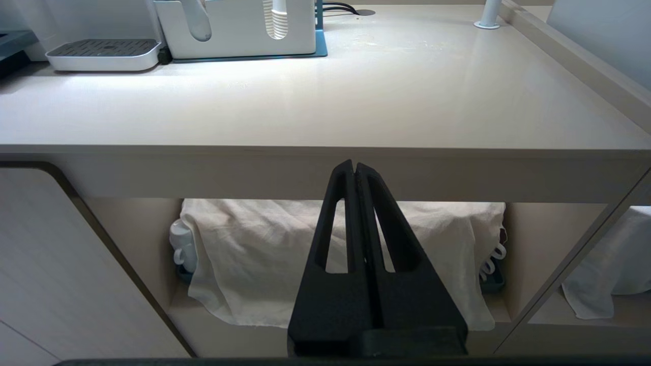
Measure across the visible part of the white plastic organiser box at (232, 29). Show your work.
True size ≈ 27.6 cm
Opposite edges: (163, 29), (315, 29)
Apparent size = 315 - 163 = 152 px
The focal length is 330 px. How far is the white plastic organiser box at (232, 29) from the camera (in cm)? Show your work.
Distance from the camera = focal length × true size / apparent size = 330 × 27.6 / 152 = 59.9 cm
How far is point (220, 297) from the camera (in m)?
0.79
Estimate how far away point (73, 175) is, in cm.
47.7
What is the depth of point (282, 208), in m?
0.78
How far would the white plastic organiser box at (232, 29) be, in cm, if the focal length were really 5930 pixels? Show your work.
Distance from the camera = focal length × true size / apparent size = 5930 × 27.6 / 152 = 1076.8 cm
